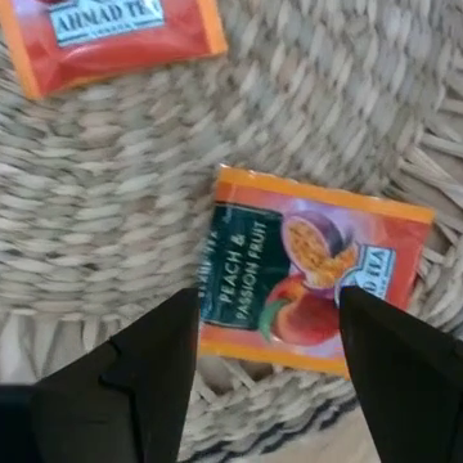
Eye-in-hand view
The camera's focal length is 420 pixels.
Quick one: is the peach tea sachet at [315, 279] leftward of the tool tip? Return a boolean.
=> false
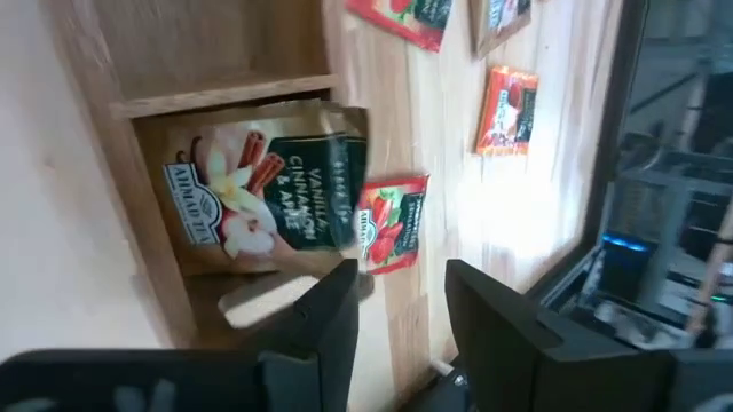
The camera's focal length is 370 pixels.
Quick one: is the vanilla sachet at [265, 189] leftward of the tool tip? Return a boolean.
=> true
